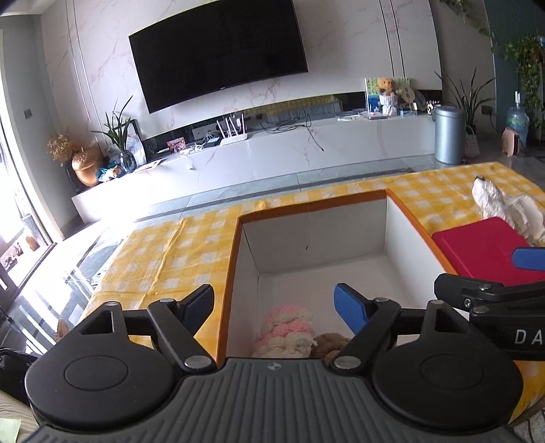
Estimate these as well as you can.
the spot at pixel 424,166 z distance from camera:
1.5 m
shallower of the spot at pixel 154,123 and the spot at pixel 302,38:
the spot at pixel 302,38
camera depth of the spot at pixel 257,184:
1.7 m
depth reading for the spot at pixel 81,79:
1.4 m
